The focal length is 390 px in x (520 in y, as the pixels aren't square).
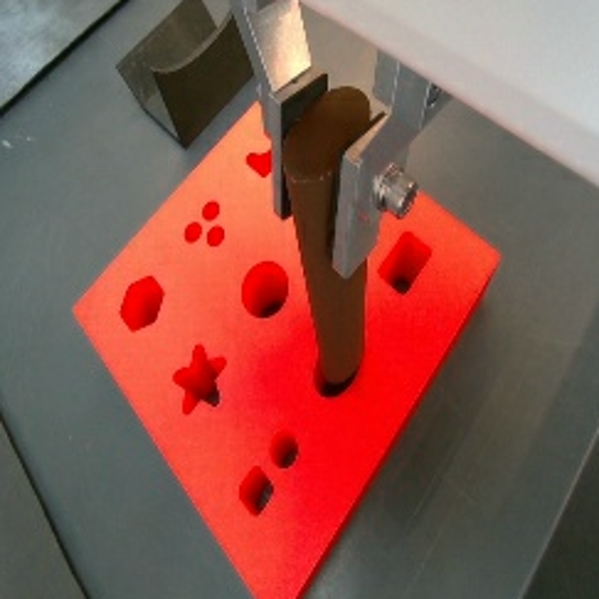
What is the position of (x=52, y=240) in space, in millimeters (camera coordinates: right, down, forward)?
(-251, -45, 389)

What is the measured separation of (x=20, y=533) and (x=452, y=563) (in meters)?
0.299

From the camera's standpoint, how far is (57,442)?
0.313 meters

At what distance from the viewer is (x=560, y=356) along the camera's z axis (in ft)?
0.936

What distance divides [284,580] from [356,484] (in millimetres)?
57

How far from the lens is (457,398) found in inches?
11.21

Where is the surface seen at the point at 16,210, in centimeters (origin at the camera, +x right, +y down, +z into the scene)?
(-30.5, -7.2, 41.0)

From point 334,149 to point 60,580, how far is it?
288mm

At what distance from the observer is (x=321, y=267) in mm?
155

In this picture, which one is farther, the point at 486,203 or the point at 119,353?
the point at 486,203

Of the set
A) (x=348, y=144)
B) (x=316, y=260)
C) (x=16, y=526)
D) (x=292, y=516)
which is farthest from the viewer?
(x=16, y=526)

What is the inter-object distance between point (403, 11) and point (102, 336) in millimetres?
277

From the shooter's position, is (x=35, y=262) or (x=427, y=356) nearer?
(x=427, y=356)

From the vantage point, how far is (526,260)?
315mm

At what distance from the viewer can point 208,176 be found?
0.326 meters

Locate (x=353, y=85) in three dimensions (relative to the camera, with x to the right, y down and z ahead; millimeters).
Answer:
(58, -172, 411)

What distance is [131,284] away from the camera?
29.8 cm

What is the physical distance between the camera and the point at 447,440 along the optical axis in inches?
10.85

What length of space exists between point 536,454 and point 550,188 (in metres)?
0.178

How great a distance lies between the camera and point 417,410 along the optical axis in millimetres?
285

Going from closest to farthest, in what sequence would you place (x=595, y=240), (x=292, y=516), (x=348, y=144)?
1. (x=348, y=144)
2. (x=292, y=516)
3. (x=595, y=240)

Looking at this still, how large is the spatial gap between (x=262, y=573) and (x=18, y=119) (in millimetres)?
492

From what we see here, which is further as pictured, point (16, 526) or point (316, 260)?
point (16, 526)
